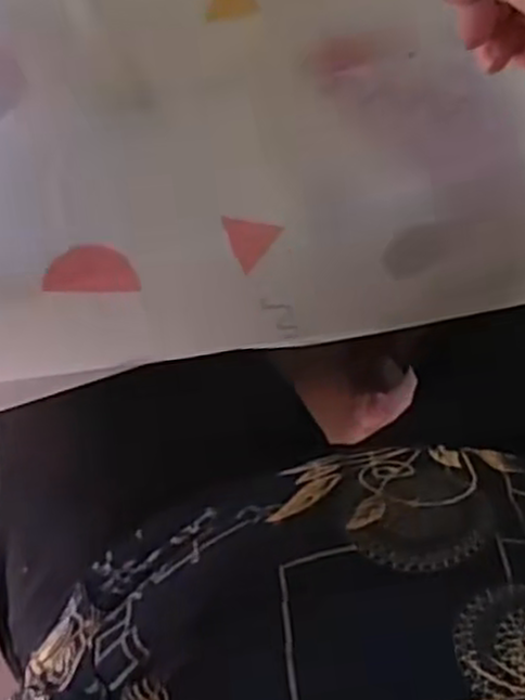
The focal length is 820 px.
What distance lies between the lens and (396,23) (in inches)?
14.38

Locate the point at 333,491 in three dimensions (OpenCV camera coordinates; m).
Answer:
(0.031, 0.061, 0.347)

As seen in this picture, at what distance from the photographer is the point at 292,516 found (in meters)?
0.340

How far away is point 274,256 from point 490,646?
19.3cm

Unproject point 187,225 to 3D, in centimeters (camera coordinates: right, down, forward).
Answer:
(-3.3, -5.5, 36.9)

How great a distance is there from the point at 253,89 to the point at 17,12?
103mm

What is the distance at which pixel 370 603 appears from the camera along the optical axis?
11.96 inches

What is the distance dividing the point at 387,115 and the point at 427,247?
6.3 cm

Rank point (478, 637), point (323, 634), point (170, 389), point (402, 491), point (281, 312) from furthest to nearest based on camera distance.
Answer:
point (170, 389) > point (281, 312) > point (402, 491) > point (323, 634) > point (478, 637)

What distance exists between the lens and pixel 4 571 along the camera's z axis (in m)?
0.460

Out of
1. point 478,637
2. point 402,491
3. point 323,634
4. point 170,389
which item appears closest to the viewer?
point 478,637

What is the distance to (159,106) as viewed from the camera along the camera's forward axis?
36.4cm

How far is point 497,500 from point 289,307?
0.428 feet

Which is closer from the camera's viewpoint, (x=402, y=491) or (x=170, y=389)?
(x=402, y=491)

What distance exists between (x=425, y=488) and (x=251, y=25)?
0.712 feet

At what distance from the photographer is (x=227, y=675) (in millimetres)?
289

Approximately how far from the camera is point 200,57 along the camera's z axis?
1.197 feet

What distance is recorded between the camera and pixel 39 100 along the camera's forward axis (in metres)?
0.353

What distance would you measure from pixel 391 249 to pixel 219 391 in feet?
0.670

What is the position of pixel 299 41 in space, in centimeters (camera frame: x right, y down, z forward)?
(1.7, -13.7, 36.6)

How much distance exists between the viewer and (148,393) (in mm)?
537

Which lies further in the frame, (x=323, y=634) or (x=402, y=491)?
(x=402, y=491)
